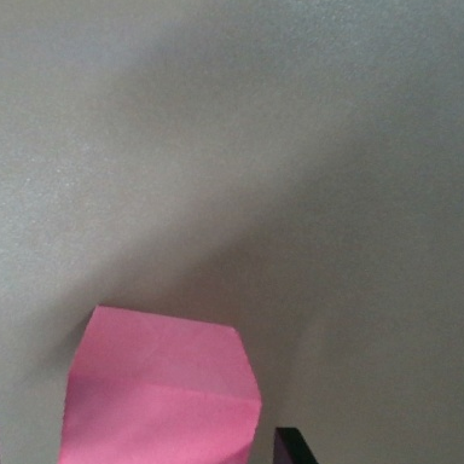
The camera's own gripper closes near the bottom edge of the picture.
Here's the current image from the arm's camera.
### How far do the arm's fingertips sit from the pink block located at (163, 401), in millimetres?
From the fingertips, the distance to the pink block located at (163, 401) comes to 34 millimetres.

